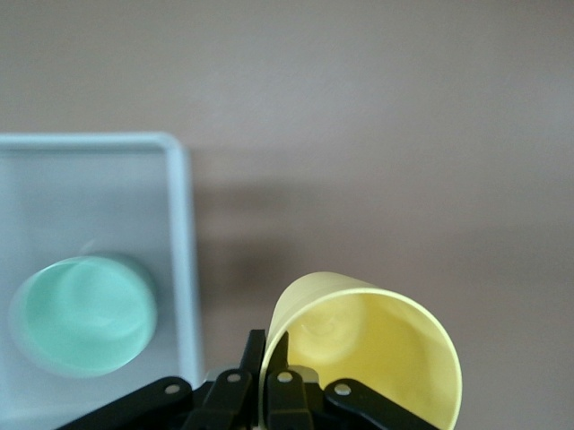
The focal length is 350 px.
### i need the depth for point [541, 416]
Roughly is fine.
19 in

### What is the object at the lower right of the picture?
It is a yellow cup.

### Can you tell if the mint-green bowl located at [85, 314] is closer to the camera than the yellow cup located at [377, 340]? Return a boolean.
False

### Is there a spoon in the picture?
No, there is no spoon in view.

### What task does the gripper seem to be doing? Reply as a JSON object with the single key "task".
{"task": "moving a cup, probably to or from the tray"}

